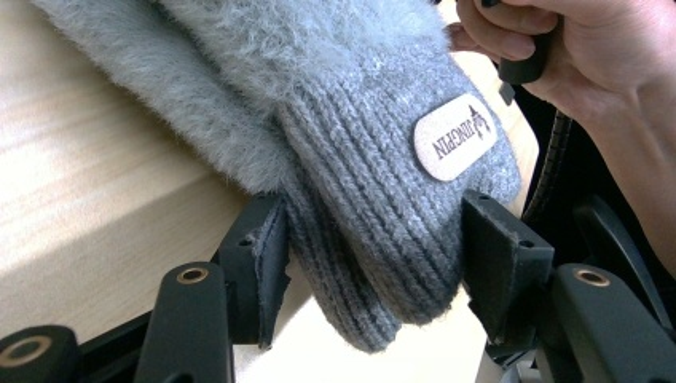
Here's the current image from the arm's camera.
How far does the camera sit from the ribbed knit cuff @ (375, 208)?
[A] 4 cm
[B] 30 cm
[C] 16 cm
[D] 8 cm
=> [D]
I want to know how far point (391, 243) is from the camera.
[A] 5 cm
[B] 4 cm
[C] 8 cm
=> [C]
Find the depth of point (412, 130).
[A] 9 cm
[B] 4 cm
=> [A]
Tell which is farther away: the tan label @ (455, 138) or point (625, 19).
[A] the tan label @ (455, 138)
[B] point (625, 19)
=> [B]
